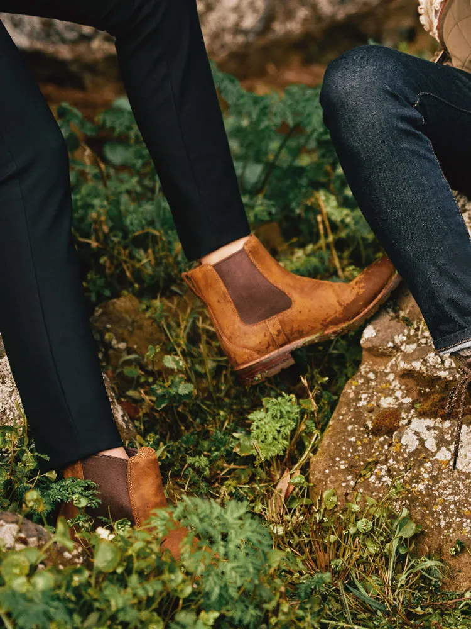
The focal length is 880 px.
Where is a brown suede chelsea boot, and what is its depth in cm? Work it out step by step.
Position in the image: (281, 307)
Edge pixels: (210, 311), (387, 298)
Apparent size = √((387 - 210)² + (311 - 298)²) = 177 px
Actual size ≈ 25.5 cm
Distance = focal length × actual size / apparent size = 880 × 25.5 / 177 = 126.8 cm
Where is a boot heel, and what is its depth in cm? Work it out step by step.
Position in the image: (264, 368)
Edge pixels: (240, 378), (292, 356)
Apparent size = √((292 - 240)² + (378 - 356)²) = 56 px
Actual size ≈ 8.2 cm
Distance = focal length × actual size / apparent size = 880 × 8.2 / 56 = 128.9 cm
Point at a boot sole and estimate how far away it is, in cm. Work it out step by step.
Position in the image: (285, 351)
Edge pixels: (241, 380), (399, 281)
Apparent size = √((399 - 241)² + (380 - 281)²) = 186 px
Actual size ≈ 27.0 cm
Distance = focal length × actual size / apparent size = 880 × 27.0 / 186 = 127.7 cm
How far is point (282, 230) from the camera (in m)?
1.686
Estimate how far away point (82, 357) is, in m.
1.109
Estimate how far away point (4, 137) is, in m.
1.088
